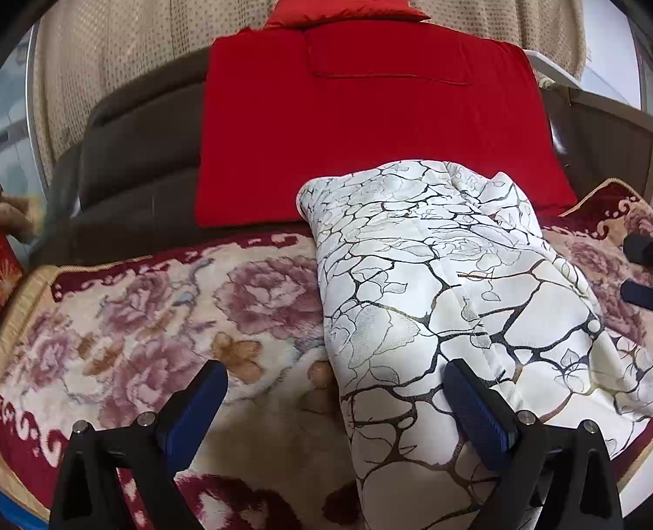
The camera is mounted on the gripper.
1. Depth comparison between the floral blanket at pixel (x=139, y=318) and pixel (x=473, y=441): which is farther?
That's the floral blanket at pixel (x=139, y=318).
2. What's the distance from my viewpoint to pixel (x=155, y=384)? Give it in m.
About 0.208 m from the camera.
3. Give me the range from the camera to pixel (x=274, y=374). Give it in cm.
Somewhere near 22.0 cm.
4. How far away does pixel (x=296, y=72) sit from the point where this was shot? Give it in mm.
540 mm or so.
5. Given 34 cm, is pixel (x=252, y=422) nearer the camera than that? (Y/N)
Y
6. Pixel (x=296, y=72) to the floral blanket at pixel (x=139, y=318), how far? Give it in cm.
Somewhere around 63.2 cm.
